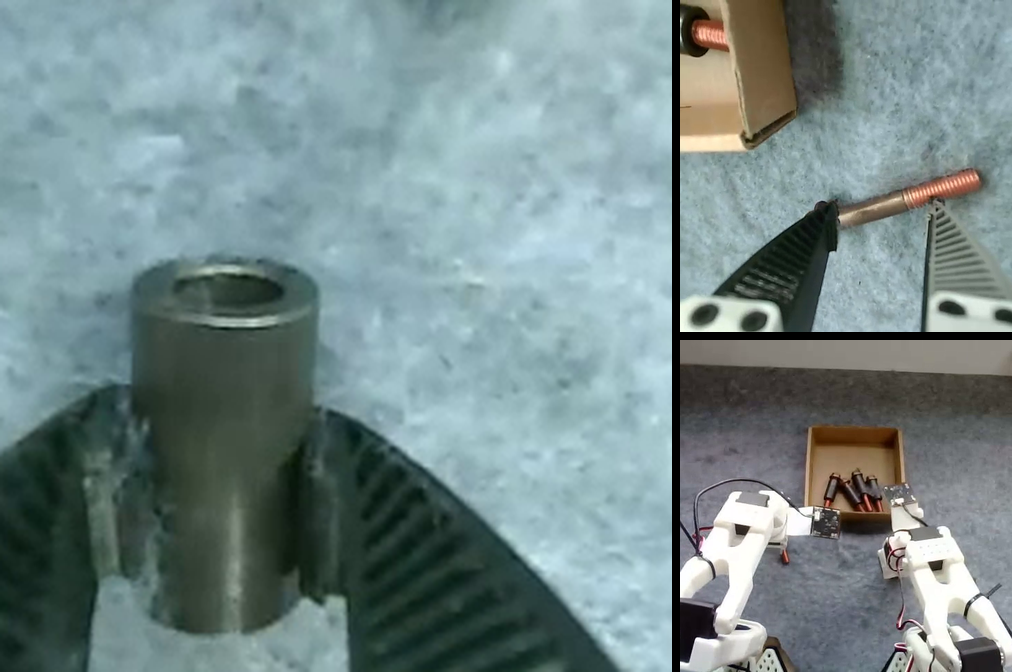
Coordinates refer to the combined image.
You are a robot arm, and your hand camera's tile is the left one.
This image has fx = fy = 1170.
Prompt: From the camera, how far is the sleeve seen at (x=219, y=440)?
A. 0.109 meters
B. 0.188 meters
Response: A. 0.109 meters

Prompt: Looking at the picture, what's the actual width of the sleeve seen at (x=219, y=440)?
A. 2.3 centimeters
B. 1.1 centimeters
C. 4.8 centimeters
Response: A. 2.3 centimeters

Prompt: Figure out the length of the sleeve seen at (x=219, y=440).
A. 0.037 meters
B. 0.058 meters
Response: A. 0.037 meters

